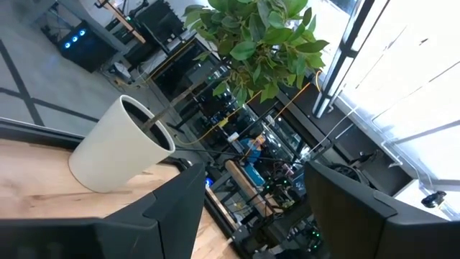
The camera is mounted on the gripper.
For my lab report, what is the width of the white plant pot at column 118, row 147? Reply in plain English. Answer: Measured across, the white plant pot at column 118, row 147 comes to 4.2in.
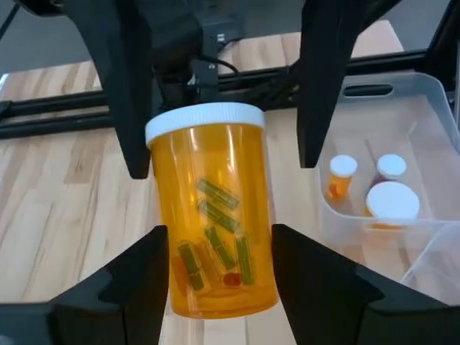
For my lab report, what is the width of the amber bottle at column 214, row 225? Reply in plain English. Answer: Measured across, the amber bottle at column 214, row 225 comes to 1.4in.
